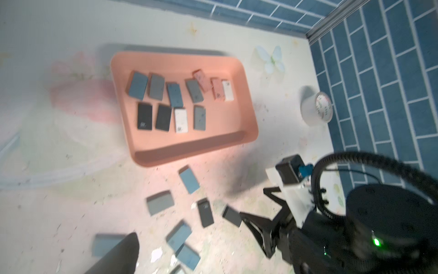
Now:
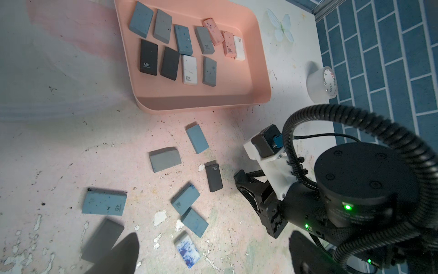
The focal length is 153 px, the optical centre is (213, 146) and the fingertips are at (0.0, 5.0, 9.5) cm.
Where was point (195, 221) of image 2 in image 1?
[188, 256]
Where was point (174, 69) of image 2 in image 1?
[167, 123]
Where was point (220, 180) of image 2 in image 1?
[211, 216]
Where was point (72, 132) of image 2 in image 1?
[84, 189]
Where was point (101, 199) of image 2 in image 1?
[107, 242]
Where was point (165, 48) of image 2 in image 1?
[159, 106]
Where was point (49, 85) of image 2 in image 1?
[66, 154]
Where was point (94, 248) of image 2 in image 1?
out of view
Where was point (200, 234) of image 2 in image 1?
[193, 267]
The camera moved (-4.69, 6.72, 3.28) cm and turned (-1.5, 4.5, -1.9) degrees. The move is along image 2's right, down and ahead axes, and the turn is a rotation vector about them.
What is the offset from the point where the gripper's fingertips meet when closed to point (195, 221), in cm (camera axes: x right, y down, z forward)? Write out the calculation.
Match in image 1: (188, 256)
Lens distortion: small, but non-square pixels can throw off triangulation
Estimated depth ≈ 25.8 cm
Right of the camera ≈ -3.1 cm
Down from the camera ≈ 11.7 cm
Offset = (right, down, depth) - fingertips = (-3.1, 11.7, 25.8) - (0.0, 5.0, 9.5) = (-3.1, 6.7, 16.3) cm
Between the fingers? no
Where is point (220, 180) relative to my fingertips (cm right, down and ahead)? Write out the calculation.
Match in image 1: (211, 216)
Lens distortion: small, but non-square pixels can throw off triangulation
Estimated depth ≈ 28.8 cm
Right of the camera ≈ 1.2 cm
Down from the camera ≈ 5.9 cm
Offset = (right, down, depth) - fingertips = (1.2, 5.9, 28.8) - (0.0, 5.0, 9.5) = (1.2, 0.9, 19.3) cm
Between the fingers? no
